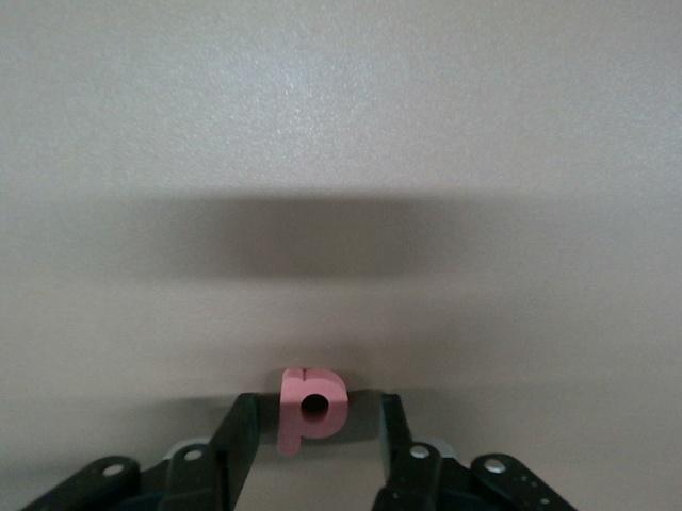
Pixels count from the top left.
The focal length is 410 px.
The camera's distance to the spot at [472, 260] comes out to 14.7 centimetres.
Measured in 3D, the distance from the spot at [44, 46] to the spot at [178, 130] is 4.5 centimetres.
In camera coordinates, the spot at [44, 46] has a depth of 12.4 centimetres.
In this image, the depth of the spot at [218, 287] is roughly 14.3 centimetres.
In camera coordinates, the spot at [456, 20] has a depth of 13.0 centimetres.
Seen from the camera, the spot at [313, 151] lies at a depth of 13.6 centimetres.
